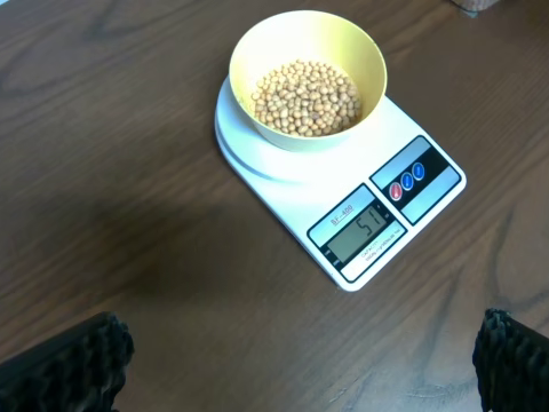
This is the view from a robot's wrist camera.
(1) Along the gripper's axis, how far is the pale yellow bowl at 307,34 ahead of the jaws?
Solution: 10.8 inches
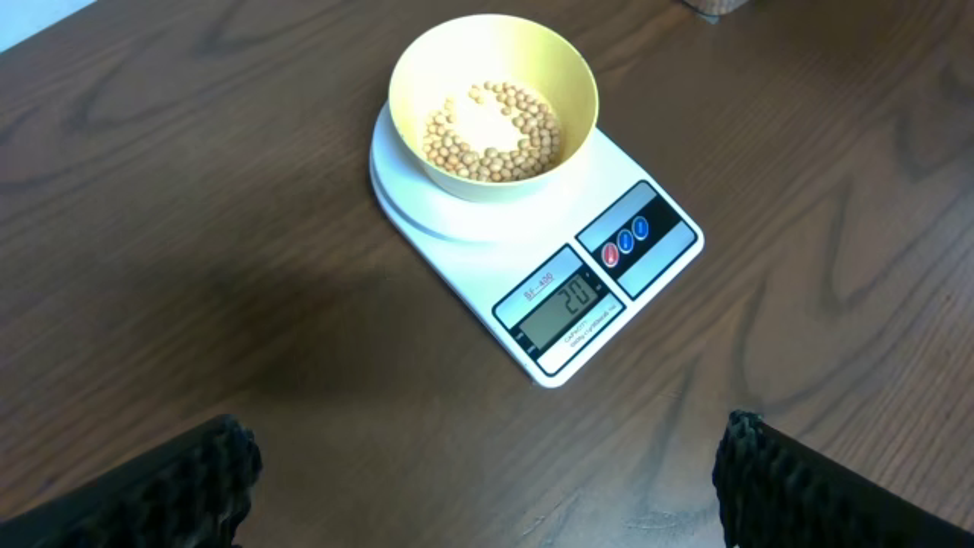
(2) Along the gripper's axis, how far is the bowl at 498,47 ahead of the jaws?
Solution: 10.6 inches
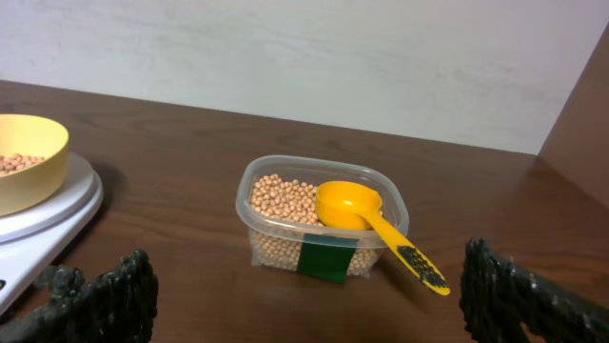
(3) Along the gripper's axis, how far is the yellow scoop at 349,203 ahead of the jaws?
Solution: 7.8 inches
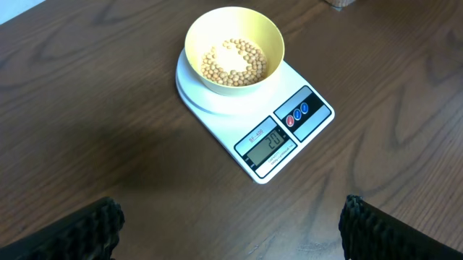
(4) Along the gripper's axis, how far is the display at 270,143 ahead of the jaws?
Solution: 7.7 inches
